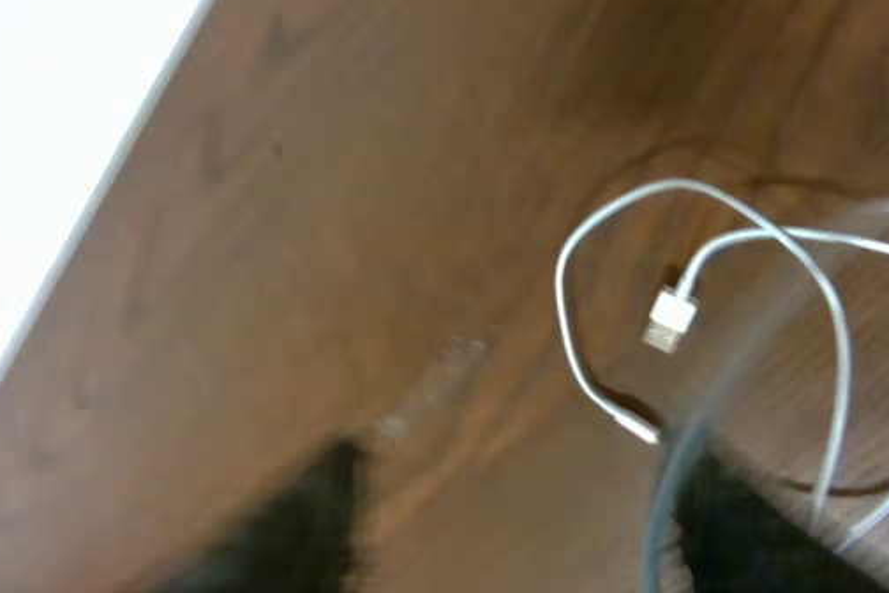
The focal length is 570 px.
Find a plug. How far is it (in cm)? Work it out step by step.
Position in the image: (674, 309)
Opposite edges: (656, 346), (680, 298)
Size in pixels = sqrt((680 - 656)^2 + (346 - 298)^2) = 54 px
Physical size ≈ 2.1 cm
Depth = focal length * physical size / size in pixels = 570 * 2.1 / 54 = 22.2 cm
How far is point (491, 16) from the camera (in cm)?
27.3
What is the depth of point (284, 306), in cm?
34.1
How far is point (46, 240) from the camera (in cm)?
45.6
